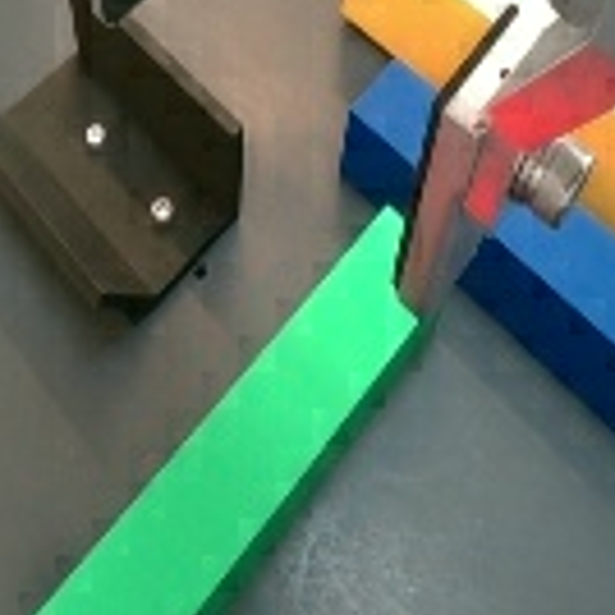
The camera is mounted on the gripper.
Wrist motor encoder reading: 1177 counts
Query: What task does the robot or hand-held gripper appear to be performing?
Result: It appears to be handling or positioning long coloured pieces on a grey surface.
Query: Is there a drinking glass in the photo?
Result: No, there is no drinking glass in view.
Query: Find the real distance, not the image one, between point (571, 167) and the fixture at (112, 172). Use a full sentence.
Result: The fixture at (112, 172) lies at a distance from point (571, 167) of about 26.8 cm.
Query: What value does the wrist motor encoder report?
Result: The wrist motor encoder reports 1177 counts.
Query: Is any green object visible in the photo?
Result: Yes, there is.
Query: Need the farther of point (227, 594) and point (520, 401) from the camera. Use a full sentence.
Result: Measured from the camera, the farther of point (227, 594) and point (520, 401) is point (520, 401).
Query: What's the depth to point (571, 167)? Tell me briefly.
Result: The picture puts point (571, 167) at a depth of 12.1 cm.
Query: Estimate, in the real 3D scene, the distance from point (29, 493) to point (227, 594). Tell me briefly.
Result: Going straight from point (29, 493) to point (227, 594) covers 8.9 cm.
